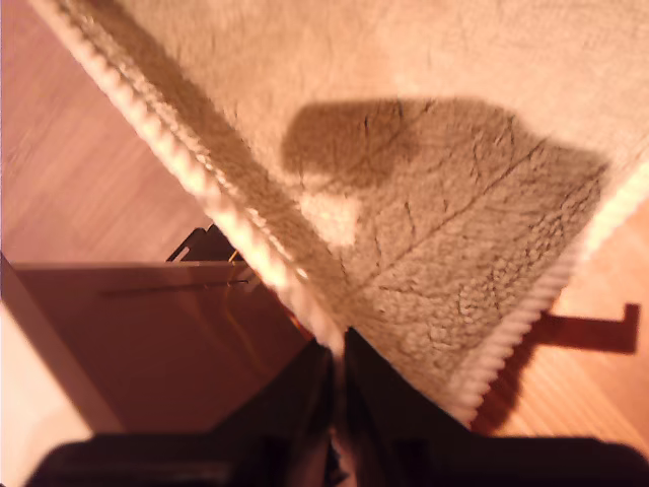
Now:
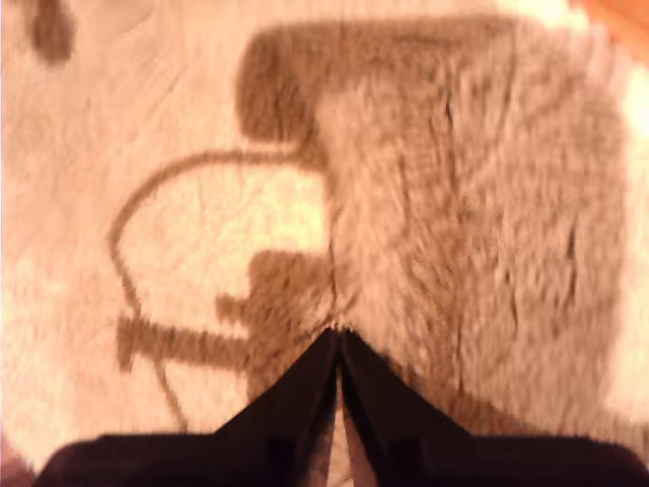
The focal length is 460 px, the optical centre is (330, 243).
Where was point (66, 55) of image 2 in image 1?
out of view
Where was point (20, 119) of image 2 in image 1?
out of view
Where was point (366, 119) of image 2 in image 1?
out of view
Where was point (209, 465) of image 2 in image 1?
on the gripper
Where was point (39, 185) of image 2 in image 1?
out of view
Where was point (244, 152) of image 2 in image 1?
out of view
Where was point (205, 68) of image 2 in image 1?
out of view
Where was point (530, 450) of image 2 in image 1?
on the gripper
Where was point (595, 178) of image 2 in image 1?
out of view
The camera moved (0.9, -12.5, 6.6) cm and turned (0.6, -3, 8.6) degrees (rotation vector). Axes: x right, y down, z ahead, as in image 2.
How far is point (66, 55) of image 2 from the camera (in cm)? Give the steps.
In image 1: out of view, so can't triangulate
Estimated depth ≈ 15.6 cm
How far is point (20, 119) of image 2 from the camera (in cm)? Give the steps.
In image 1: out of view, so can't triangulate
Estimated depth ≈ 16.2 cm
